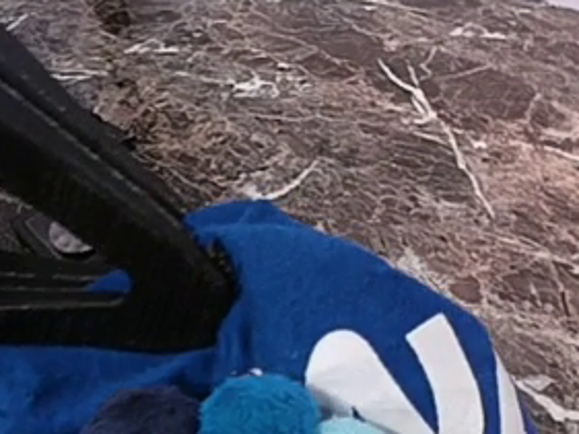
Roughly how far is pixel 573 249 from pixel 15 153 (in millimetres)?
315

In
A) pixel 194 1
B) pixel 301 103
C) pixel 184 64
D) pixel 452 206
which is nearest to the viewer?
pixel 452 206

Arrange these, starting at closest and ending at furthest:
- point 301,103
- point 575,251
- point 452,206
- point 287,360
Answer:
point 287,360
point 575,251
point 452,206
point 301,103

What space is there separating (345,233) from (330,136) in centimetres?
8.5

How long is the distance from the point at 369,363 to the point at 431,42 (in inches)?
17.47

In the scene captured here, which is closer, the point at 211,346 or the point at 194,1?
the point at 211,346

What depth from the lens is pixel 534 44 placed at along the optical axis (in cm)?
50.5

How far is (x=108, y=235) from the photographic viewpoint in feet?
0.355

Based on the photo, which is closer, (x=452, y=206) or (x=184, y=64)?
(x=452, y=206)

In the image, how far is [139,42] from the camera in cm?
54.2

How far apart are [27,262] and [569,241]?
0.299 m

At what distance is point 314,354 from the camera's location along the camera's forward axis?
0.357ft

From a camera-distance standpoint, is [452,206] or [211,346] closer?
[211,346]

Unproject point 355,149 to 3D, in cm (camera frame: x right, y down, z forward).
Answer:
(4.0, -4.0, 42.0)

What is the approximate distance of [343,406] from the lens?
0.106 meters

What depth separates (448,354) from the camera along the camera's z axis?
0.108 m

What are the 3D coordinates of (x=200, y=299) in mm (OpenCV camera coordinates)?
(-14, 13, 112)

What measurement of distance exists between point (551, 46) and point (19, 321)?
0.484 meters

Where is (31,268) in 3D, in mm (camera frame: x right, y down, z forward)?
(-50, 10, 130)

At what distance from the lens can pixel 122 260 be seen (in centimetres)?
11.0

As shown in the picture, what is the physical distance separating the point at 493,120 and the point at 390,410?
36.2 cm

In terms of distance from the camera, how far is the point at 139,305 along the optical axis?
112 millimetres

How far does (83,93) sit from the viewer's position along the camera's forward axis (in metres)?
0.489
